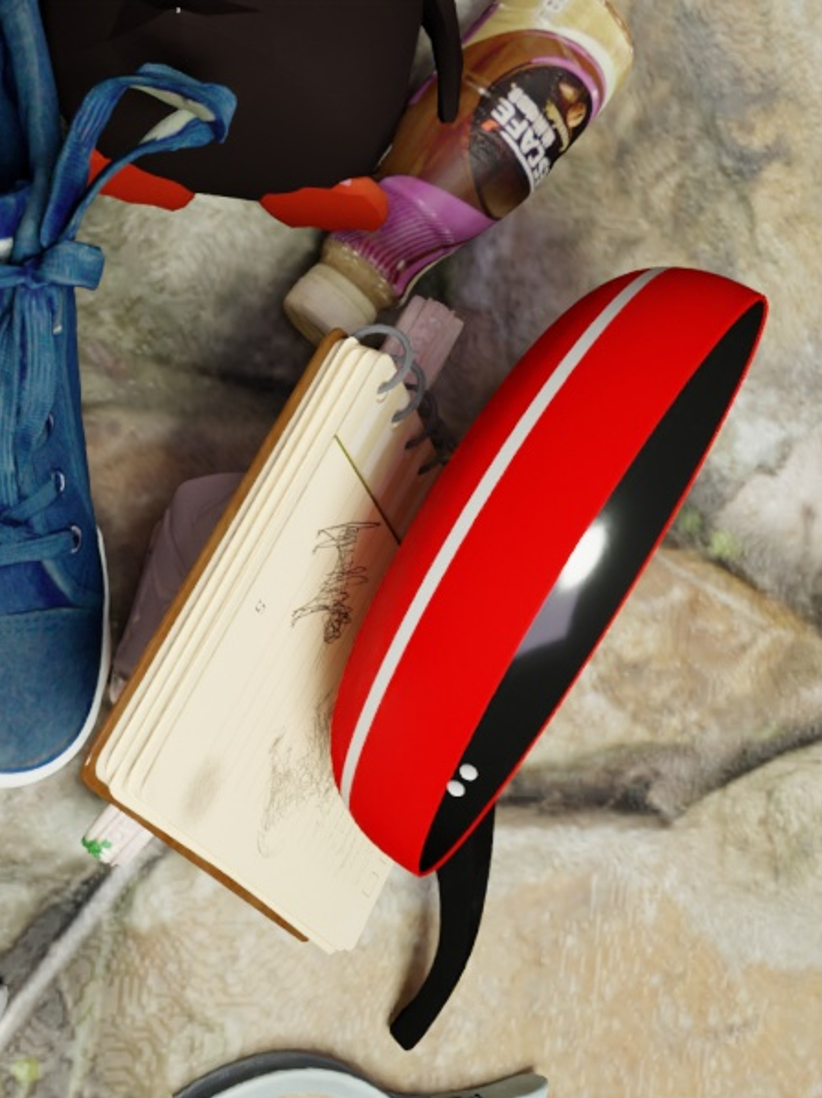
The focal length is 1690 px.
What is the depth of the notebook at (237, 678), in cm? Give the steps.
Edge pixels: (395, 346), (130, 818)
Real size parallel to the image plane ≈ 18.8 cm
Size in pixels = sqrt((395 - 130)^2 + (818 - 346)^2) = 541 px
Distance = focal length * real size / size in pixels = 1690 * 18.8 / 541 = 58.7 cm
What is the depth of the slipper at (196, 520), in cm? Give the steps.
Edge pixels: (426, 297), (84, 850)
Real size parallel to the image plane ≈ 23.6 cm
Size in pixels = sqrt((426 - 84)^2 + (850 - 297)^2) = 650 px
Distance = focal length * real size / size in pixels = 1690 * 23.6 / 650 = 61.4 cm
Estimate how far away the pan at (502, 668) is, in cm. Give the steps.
Edge pixels: (743, 283), (388, 1029)
Real size parallel to the image plane ≈ 28.8 cm
Size in pixels = sqrt((743 - 388)^2 + (1029 - 283)^2) = 826 px
Distance = focal length * real size / size in pixels = 1690 * 28.8 / 826 = 58.9 cm
